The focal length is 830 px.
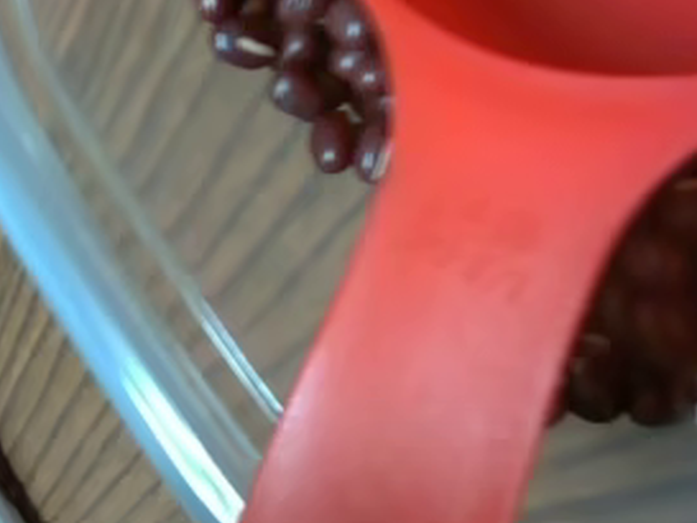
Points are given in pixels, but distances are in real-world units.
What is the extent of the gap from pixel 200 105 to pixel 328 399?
4.63 inches

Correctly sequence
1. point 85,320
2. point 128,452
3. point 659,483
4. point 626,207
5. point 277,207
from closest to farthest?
1. point 626,207
2. point 85,320
3. point 659,483
4. point 277,207
5. point 128,452

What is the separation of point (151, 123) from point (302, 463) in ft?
0.42

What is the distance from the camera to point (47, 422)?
230 mm

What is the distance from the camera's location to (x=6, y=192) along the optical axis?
80 millimetres

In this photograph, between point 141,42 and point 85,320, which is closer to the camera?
point 85,320

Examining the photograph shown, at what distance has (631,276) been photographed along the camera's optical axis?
85mm

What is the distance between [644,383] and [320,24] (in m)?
0.05

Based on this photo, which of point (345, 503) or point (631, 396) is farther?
point (631, 396)

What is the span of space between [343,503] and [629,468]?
87 mm

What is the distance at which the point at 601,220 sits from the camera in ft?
0.18

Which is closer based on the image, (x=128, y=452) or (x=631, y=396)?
(x=631, y=396)

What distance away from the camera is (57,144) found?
19.5 centimetres

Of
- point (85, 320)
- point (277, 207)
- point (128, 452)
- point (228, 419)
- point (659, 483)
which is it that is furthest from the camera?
point (128, 452)

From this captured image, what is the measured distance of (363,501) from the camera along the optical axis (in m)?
0.06

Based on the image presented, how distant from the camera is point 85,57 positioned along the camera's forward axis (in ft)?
0.60

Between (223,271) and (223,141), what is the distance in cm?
2.7

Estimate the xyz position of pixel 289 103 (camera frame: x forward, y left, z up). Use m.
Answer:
(0.100, 0.007, 0.019)

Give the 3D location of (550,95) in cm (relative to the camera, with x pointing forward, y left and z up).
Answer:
(5.6, -1.2, 1.0)

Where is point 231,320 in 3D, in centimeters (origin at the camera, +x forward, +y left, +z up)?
(17.6, 2.5, -1.3)

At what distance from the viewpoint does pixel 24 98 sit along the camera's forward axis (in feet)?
0.65

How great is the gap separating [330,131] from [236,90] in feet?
0.22

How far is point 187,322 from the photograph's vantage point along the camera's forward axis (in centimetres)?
18.5
